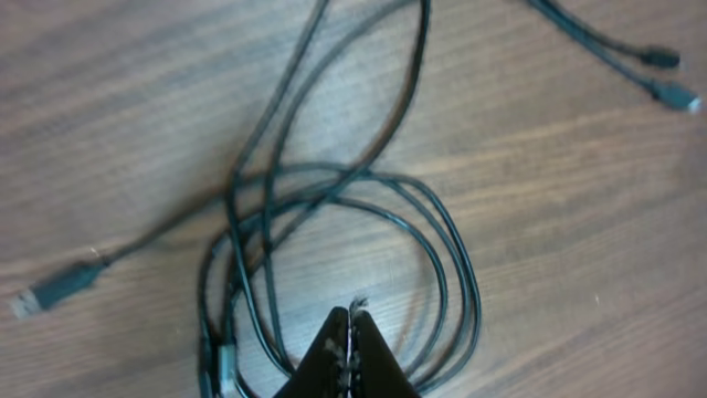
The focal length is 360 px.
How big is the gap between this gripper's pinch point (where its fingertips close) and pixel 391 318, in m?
0.16

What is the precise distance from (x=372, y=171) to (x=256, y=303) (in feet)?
0.35

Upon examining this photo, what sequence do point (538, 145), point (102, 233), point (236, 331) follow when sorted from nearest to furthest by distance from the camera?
point (102, 233)
point (236, 331)
point (538, 145)

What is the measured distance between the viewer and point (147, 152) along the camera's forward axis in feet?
0.63

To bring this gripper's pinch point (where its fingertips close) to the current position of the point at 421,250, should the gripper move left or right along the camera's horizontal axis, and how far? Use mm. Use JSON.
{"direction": "right", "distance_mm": 45}

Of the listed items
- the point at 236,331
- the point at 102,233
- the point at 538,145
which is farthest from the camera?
the point at 538,145

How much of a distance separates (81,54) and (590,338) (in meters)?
0.39

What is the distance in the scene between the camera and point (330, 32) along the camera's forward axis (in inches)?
7.98

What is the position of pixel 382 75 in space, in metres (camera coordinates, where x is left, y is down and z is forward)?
(-0.017, -0.074, 0.213)

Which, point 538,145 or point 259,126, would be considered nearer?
point 259,126

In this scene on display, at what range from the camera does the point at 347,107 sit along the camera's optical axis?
0.21 metres

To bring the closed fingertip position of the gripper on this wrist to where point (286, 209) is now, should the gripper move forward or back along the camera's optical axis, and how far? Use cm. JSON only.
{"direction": "forward", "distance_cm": 11.9}

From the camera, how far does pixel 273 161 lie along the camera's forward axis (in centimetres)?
20.8

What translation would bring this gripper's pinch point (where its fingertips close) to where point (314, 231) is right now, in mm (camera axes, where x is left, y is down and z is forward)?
(24, -14, 125)

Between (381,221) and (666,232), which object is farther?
(666,232)

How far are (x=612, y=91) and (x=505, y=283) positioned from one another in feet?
0.51

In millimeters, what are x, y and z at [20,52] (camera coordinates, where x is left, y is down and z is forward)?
(164, -72, 175)

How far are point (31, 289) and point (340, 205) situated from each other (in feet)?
0.57

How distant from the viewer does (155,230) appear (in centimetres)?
20.1

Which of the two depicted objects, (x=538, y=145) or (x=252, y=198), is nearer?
(x=252, y=198)

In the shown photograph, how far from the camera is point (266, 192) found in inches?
8.23

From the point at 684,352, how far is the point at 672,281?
0.07 meters

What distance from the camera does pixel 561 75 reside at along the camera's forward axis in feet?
0.78

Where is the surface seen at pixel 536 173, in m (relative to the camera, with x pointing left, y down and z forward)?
(-0.125, -0.019, 0.247)

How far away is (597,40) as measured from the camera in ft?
0.78

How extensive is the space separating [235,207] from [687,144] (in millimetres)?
332

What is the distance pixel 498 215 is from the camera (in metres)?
0.25
